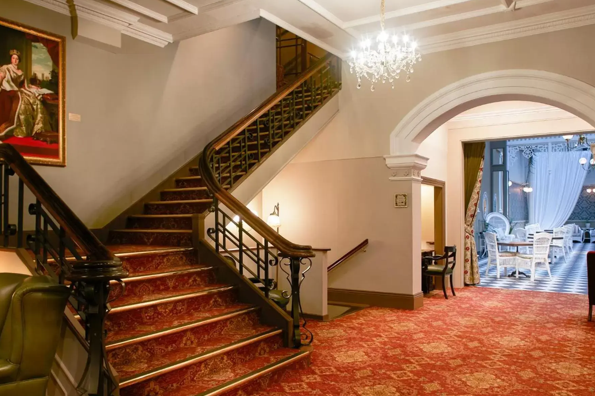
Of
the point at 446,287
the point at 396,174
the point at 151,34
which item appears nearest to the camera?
the point at 151,34

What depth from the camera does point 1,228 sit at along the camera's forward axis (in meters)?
4.59

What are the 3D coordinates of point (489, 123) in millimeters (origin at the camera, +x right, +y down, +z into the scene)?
(3759, -1452, 9904)

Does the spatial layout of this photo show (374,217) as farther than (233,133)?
Yes

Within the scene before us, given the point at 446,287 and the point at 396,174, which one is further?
the point at 446,287

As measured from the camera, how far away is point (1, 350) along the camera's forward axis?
2.98 meters

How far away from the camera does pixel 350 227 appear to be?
26.4ft

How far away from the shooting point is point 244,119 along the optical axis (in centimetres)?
656

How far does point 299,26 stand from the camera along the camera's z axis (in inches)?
263

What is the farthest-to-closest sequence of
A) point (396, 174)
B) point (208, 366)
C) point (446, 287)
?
1. point (446, 287)
2. point (396, 174)
3. point (208, 366)

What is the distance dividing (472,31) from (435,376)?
4.73 m

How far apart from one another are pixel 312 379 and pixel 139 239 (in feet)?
8.83

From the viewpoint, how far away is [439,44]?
7249mm

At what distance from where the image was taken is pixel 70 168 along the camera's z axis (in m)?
5.73

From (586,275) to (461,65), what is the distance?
7.57 metres

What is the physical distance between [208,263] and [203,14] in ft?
9.60

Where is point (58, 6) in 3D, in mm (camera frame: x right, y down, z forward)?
(-2607, -2094, 5435)

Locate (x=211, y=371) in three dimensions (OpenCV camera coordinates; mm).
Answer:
(-678, 1365, 3939)

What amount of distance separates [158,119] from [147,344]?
3.84 metres

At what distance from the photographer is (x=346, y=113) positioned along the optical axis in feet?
26.6

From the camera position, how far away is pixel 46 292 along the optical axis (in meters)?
2.91

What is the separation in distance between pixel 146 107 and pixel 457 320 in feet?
16.6

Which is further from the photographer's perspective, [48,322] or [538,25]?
[538,25]
